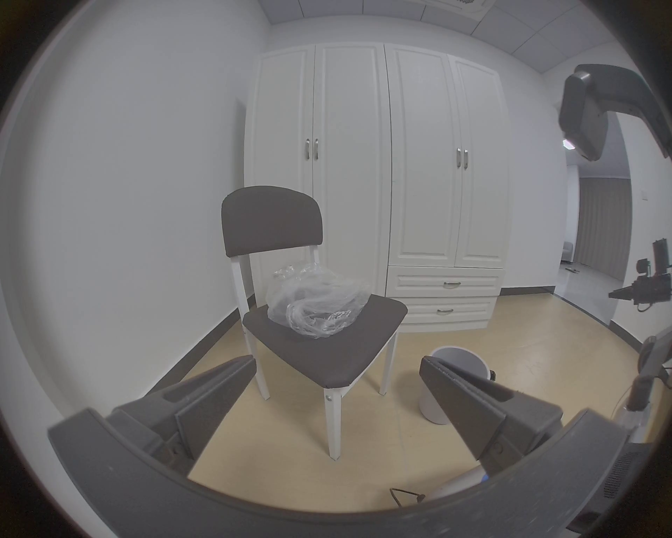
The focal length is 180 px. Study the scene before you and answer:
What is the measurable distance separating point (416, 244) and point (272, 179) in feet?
2.765

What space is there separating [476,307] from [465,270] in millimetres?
299

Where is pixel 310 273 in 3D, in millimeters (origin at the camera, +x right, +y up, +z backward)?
(-77, -10, -568)

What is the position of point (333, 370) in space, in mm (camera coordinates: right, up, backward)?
(-4, -179, -298)

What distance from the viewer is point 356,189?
0.861 metres

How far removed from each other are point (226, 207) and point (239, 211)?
39 millimetres

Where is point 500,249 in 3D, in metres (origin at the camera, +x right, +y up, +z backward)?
(1.008, 0.125, -0.864)

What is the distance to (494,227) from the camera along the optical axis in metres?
0.834

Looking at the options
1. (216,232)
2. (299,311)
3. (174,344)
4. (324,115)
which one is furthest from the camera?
(216,232)

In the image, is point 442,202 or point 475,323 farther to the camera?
point 475,323

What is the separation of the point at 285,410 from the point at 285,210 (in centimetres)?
75.3

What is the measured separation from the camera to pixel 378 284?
39.31 inches

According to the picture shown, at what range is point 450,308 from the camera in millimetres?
1003

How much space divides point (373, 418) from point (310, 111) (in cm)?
142.5

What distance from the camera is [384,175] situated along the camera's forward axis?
32.58 inches

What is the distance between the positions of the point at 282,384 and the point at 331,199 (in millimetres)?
921

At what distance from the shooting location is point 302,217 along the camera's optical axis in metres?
0.636

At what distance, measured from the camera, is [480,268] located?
2.962 ft

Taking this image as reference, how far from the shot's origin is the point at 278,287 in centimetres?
43.4

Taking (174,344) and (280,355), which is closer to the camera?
(280,355)

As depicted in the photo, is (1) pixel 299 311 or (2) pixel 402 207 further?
(2) pixel 402 207

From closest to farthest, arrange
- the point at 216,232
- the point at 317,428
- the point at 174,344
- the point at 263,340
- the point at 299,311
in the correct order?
the point at 299,311
the point at 263,340
the point at 317,428
the point at 174,344
the point at 216,232

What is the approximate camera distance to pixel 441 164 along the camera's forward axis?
77.7 centimetres
